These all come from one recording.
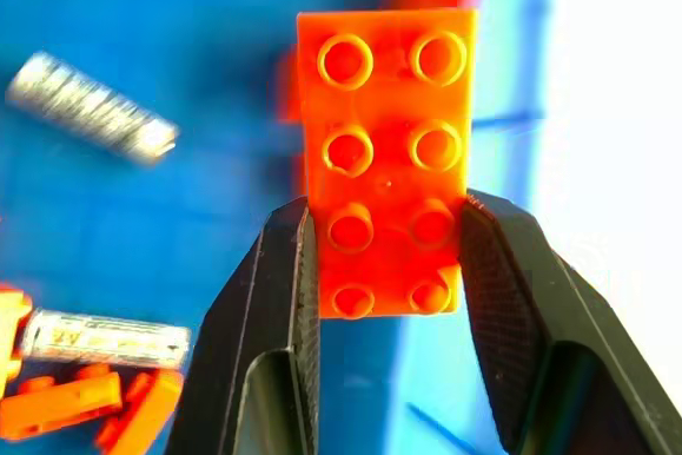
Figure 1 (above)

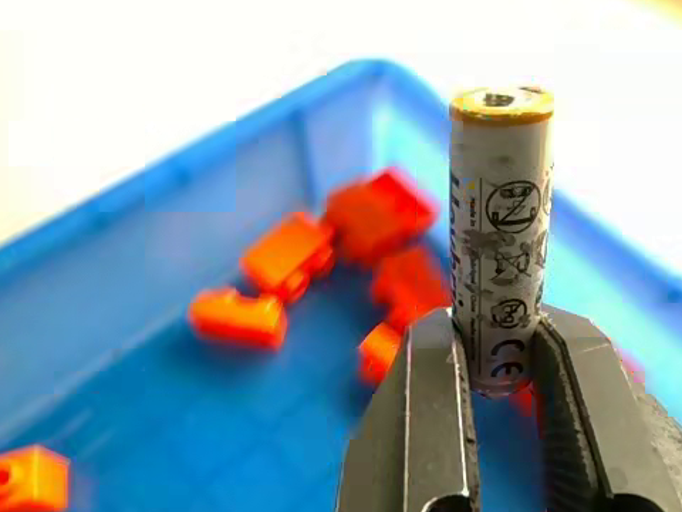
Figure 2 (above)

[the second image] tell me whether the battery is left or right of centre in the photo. right
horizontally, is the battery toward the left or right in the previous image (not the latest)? left
